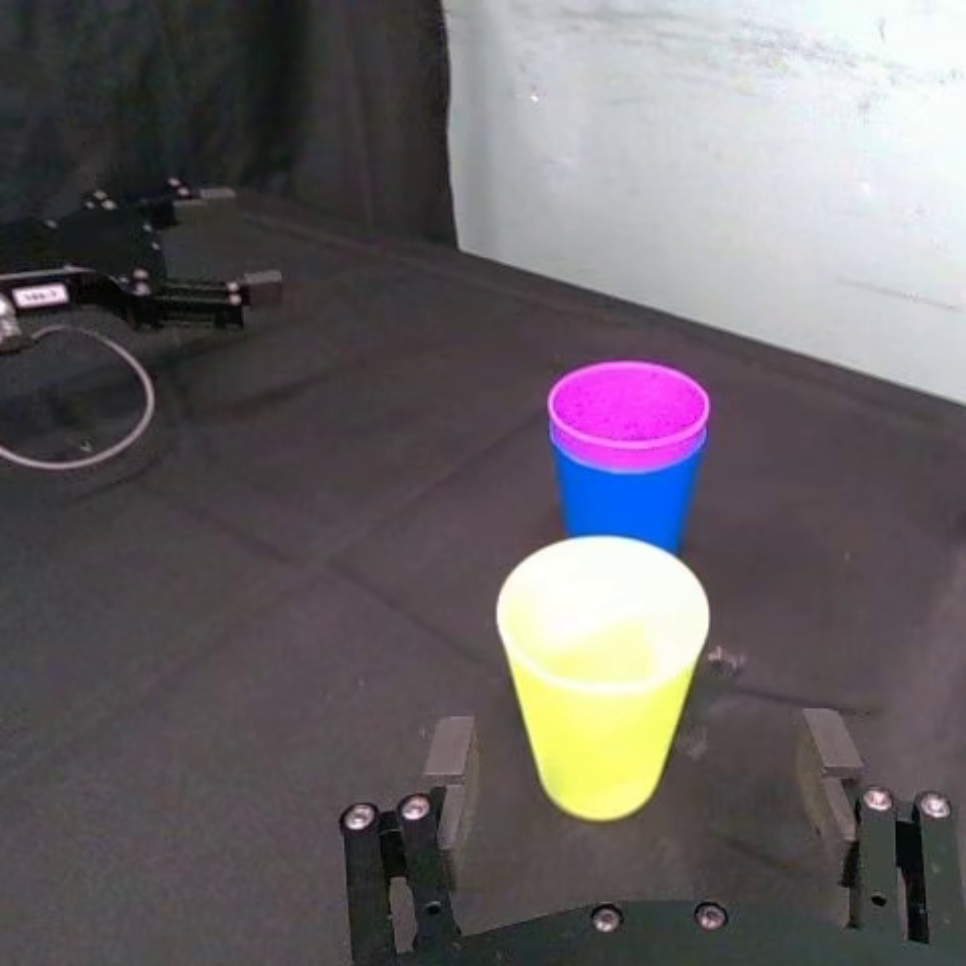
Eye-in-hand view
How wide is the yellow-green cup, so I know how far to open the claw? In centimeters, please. roughly 5.8cm
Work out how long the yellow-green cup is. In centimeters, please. roughly 9.3cm
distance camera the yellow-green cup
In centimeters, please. roughly 28.8cm
